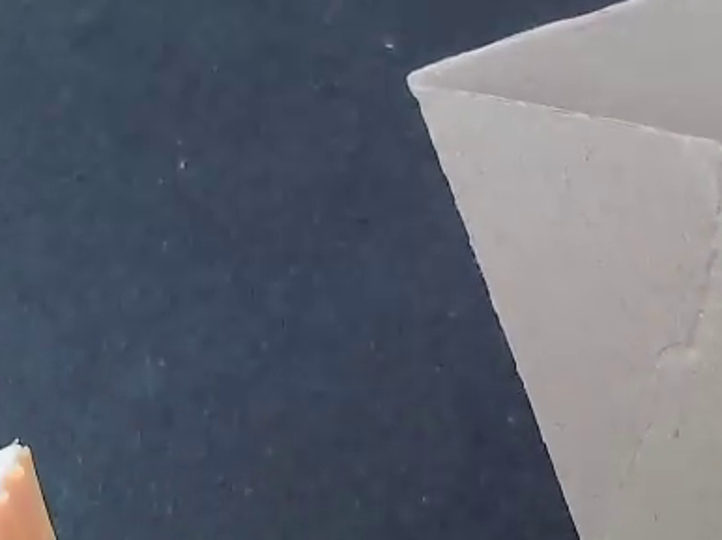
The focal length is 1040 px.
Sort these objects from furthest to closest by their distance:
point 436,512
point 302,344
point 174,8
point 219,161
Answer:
point 174,8, point 219,161, point 302,344, point 436,512

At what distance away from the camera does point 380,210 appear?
0.32 m

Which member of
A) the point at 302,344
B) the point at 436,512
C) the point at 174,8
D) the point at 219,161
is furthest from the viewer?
the point at 174,8

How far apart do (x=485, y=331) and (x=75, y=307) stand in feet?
0.40

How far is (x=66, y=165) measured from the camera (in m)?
0.32

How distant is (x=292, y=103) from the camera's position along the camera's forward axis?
0.34m

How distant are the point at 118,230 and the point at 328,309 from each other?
70mm

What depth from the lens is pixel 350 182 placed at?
0.32 metres

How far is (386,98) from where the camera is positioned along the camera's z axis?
0.34 meters

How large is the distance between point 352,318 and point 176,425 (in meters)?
0.06

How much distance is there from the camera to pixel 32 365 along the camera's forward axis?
28.8 cm

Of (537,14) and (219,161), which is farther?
(537,14)

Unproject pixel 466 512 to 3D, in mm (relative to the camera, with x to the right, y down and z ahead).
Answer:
(28, 66, 274)

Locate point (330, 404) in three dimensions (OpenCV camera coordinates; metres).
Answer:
(-0.009, 0.037, 0.287)

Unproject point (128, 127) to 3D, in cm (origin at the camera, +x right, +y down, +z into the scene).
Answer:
(-7.7, -4.7, 32.9)

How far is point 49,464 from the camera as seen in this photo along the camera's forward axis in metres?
0.28

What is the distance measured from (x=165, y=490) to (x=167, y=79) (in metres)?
0.14

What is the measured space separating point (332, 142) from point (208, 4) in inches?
3.01

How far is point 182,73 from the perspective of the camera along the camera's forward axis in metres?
0.34

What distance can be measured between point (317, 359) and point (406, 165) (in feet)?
0.24

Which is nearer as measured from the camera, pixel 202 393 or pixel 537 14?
pixel 202 393

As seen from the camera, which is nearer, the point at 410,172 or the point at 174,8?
the point at 410,172

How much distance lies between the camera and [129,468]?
0.905 ft
